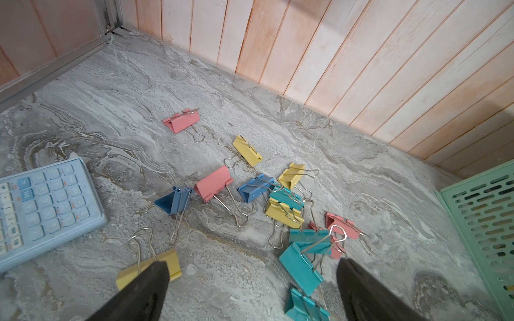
Query: How far forward until the jaws are level with the teal clip seen at (302, 310)? Use cm. Number only.
Result: 4.1
Query: With respect to the gripper, is the teal clip seen at (302, 310) located on the left or on the right?
Result: right
Query: Need to know: does aligning with the yellow binder clip seen at (245, 148) require a leftward move of the jaws?
Result: yes
Query: Should the arm shift up or down, in the image from its camera, to be aimed at the teal clip seen at (302, 310)?
Result: down
Query: How far to the side of the end effector does the calculator lie? Use cm. Number only. Use signs: + is right.
Result: -18.7
Query: How far should I advance the hand so its fingertips are level with the calculator? Use cm. Number only.
Result: 7.0
